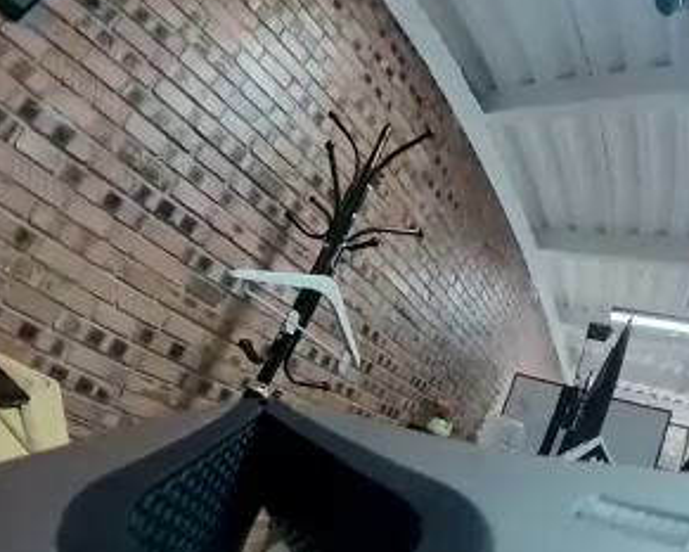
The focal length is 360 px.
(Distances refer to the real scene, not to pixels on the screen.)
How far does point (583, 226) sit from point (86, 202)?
3.322 metres

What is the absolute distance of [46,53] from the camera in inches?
19.52

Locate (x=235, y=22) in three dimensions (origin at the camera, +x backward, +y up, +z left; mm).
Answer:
(-809, 706, 275)

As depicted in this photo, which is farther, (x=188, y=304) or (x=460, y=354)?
(x=460, y=354)

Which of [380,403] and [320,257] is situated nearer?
[320,257]

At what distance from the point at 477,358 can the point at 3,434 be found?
236.2 cm

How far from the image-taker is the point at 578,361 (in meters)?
4.635

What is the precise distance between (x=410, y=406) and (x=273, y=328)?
1013 mm

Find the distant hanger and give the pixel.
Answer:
(294,294)

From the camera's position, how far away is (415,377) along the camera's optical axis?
1.763 metres

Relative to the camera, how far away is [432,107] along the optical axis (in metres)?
1.544

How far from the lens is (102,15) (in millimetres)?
561

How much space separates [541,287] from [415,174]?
2.313m

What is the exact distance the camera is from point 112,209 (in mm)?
680

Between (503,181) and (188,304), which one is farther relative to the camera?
(503,181)

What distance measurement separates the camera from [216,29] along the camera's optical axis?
773 mm

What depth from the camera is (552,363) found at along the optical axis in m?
4.275

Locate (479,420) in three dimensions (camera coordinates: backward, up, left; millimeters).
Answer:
(-2593, -1051, -1000)
